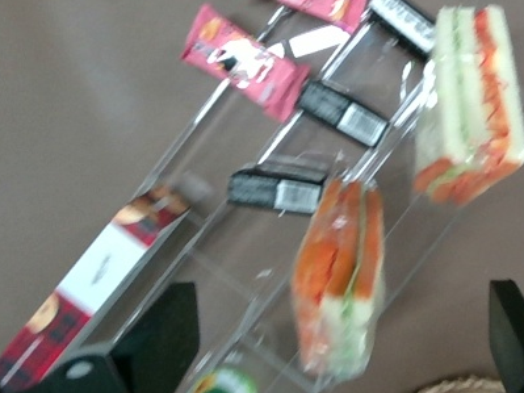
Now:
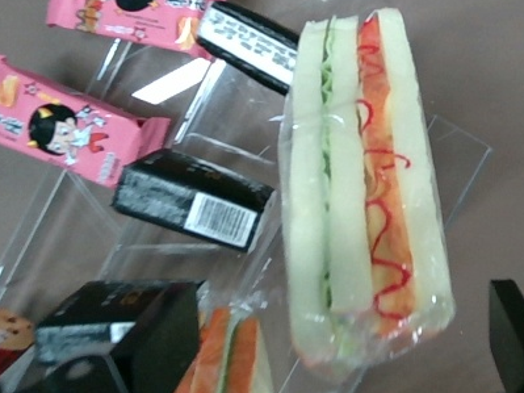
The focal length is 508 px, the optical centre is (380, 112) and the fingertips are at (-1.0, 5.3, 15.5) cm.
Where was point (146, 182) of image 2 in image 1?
[319, 93]
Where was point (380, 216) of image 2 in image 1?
[490, 107]
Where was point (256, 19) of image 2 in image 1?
[406, 1]
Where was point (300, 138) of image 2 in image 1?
[444, 65]
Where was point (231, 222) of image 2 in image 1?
[367, 129]
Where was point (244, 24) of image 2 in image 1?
[401, 2]
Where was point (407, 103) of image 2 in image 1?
[506, 56]
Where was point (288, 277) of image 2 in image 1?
[439, 129]
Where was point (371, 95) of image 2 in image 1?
[484, 50]
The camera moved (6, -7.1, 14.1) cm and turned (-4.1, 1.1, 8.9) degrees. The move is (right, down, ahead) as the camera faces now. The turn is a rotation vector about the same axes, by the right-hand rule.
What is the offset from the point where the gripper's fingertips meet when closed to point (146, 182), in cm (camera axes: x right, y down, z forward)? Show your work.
In image 1: (319, 93)
Lens distortion: small
Without the rotation = (319, 93) rotated by (4.1, -1.1, -8.9) degrees = (304, 67)
Disparity in x = 304 - 146 = 158 px
Pixels from centre = 304 - 380 = -76 px
Depth = (focal length · move right - pixels from centre · move ahead) / disparity = (508 · 6 - (-76) · 14.1) / 158 = (3048 - (-1071.6)) / 158 = 4119.6 / 158 = 26.1 cm
Right of the camera = (x - centre x) · depth / focal length = (146 - 380) · 26.1 / 508 = -12.0 cm
Down from the camera = (y - centre y) · depth / focal length = (182 - 112) · 26.1 / 508 = 3.6 cm
From the fingertips = (right, down, depth) - fingertips = (-12.0, 3.6, 26.1) - (-1.0, 5.3, 15.5) = (-11.0, -1.7, 10.6) cm
Between the fingers? no
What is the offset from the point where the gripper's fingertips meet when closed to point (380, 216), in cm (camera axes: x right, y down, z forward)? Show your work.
In image 1: (490, 107)
Lens distortion: small
Without the rotation = (490, 107) rotated by (4.1, -1.1, -8.9) degrees = (475, 55)
Disparity in y = 55 - 216 = -161 px
Pixels from centre = 55 - 112 = -57 px
Depth = (focal length · move down - pixels from centre · move ahead) / disparity = (508 · (-7.1) - (-57) · 14.1) / (-161) = (-3606.8 - (-803.7)) / (-161) = -2803.1 / (-161) = 17.4 cm
Right of the camera = (x - centre x) · depth / focal length = (380 - 380) · 17.4 / 508 = 0.0 cm
Down from the camera = (y - centre y) · depth / focal length = (216 - 112) · 17.4 / 508 = 3.6 cm
From the fingertips = (right, down, depth) - fingertips = (0.0, 3.6, 17.4) - (-1.0, 5.3, 15.5) = (1.0, -1.7, 1.9) cm
Between the fingers? no
